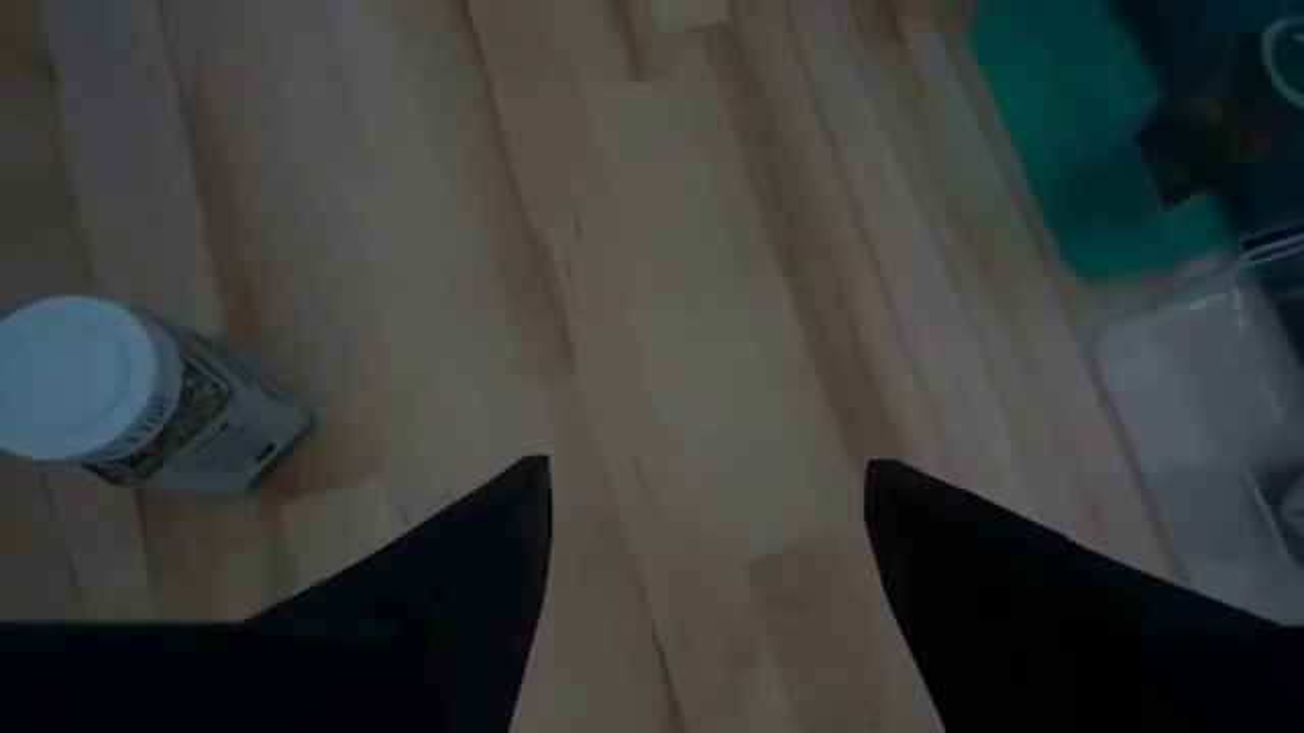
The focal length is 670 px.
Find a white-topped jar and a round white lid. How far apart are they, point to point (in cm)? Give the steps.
White-topped jar: at (133, 400), depth: about 17.4 cm
Round white lid: at (78, 355), depth: about 17.4 cm
Gap across the image: about 1.9 cm
Depth gap = 17.4 - 17.4 = 0.0 cm
Total distance = sqrt(gap across the image^2 + depth gap^2) = sqrt(1.9^2 + 0.0^2) = 1.9 cm
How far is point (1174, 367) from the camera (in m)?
0.354
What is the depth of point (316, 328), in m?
0.289
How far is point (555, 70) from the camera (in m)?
0.335
